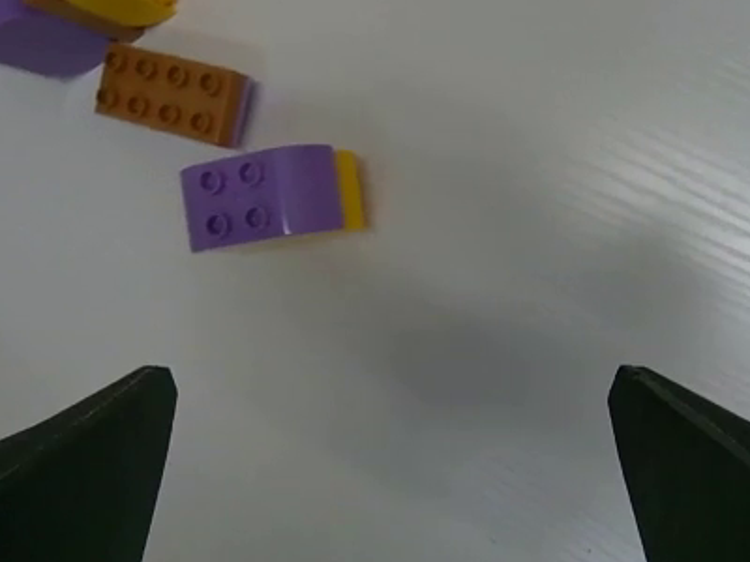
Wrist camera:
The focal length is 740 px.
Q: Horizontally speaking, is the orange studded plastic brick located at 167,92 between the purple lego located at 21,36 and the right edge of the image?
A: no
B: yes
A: B: yes
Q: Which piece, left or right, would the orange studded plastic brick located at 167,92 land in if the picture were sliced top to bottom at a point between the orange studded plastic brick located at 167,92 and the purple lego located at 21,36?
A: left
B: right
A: B: right
